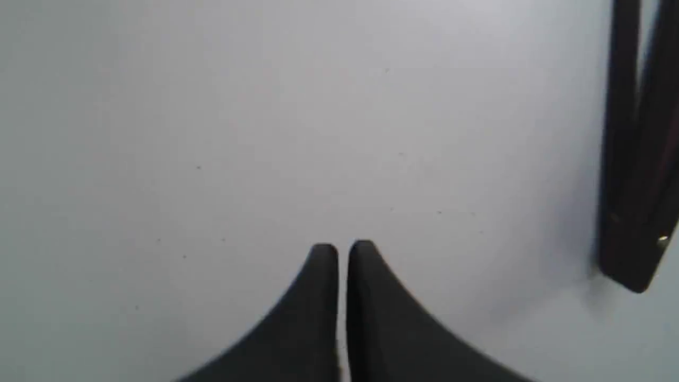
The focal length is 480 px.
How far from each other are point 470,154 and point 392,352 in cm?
16.7

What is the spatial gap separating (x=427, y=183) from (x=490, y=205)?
32 millimetres

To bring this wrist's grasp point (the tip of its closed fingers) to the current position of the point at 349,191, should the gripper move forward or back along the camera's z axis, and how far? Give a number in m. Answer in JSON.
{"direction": "forward", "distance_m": 0.102}

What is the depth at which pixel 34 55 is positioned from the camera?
0.212 meters

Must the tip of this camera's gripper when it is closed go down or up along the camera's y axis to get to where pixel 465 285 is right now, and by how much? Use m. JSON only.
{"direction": "down", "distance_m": 0.029}

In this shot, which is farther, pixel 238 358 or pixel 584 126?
pixel 584 126

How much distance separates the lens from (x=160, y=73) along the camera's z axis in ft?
0.704

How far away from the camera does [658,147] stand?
219mm

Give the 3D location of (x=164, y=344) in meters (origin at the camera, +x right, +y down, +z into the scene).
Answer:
(-0.082, 0.087, 0.233)

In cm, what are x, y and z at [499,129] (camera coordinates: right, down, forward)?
(7.6, -1.5, 22.1)

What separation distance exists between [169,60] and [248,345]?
171mm

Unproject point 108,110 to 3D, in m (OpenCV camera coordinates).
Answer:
(-0.101, -0.024, 0.216)

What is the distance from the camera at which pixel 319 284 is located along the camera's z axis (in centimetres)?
9.2

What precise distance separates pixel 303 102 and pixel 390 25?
0.052 m

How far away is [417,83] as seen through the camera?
217 mm

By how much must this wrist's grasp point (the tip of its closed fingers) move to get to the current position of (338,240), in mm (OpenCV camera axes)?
(0, 7, 106)

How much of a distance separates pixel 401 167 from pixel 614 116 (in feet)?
0.326

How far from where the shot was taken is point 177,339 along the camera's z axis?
233 millimetres

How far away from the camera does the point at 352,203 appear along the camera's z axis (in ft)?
0.738

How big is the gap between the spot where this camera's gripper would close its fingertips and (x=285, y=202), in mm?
106

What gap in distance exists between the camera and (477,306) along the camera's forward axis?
23.4 centimetres

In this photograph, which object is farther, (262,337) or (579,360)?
(579,360)

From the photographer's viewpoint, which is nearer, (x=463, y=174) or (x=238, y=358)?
(x=238, y=358)

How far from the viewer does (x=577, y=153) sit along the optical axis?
0.223 meters
